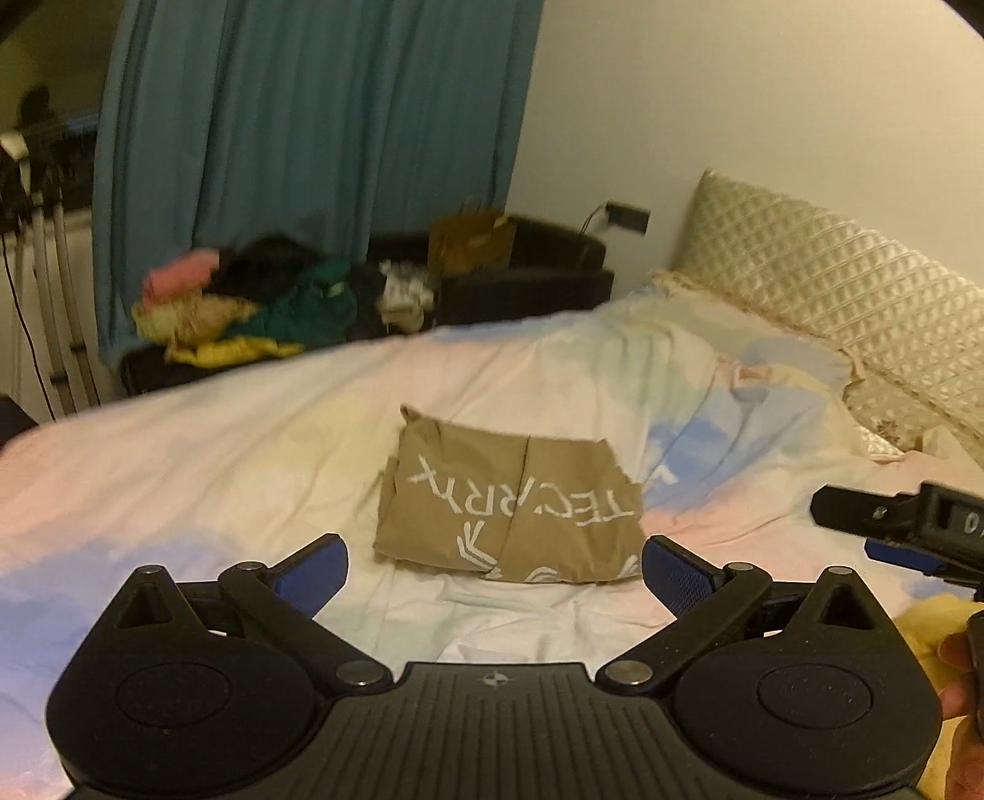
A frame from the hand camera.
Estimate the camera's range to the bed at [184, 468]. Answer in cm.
about 44.4 cm

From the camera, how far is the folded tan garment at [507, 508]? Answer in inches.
about 18.6 in

